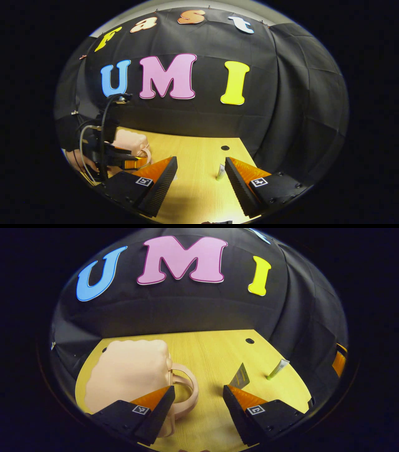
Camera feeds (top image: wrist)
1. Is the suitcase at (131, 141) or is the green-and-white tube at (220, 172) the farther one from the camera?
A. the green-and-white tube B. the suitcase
B
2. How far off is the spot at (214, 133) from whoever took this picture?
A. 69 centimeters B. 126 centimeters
A
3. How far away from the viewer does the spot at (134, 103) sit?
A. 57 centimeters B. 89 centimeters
A
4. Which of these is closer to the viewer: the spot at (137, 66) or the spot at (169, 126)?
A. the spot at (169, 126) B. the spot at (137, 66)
B
